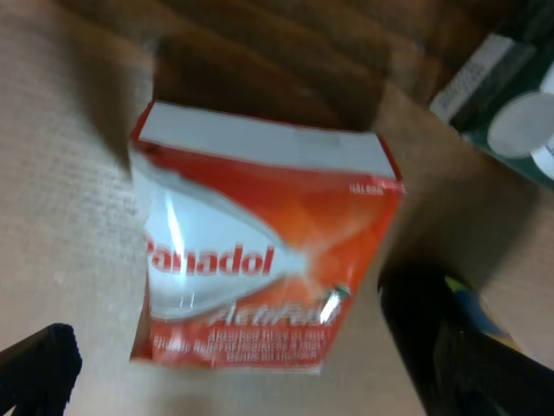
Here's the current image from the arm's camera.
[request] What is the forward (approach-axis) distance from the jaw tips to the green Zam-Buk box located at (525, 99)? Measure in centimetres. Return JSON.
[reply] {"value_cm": 2.4}
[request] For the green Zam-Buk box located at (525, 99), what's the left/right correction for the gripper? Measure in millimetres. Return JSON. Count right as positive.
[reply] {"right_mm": 70}
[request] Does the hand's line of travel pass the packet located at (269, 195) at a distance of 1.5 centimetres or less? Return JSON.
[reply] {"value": false}
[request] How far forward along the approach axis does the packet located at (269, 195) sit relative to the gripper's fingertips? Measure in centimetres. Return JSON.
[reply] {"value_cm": 1.3}
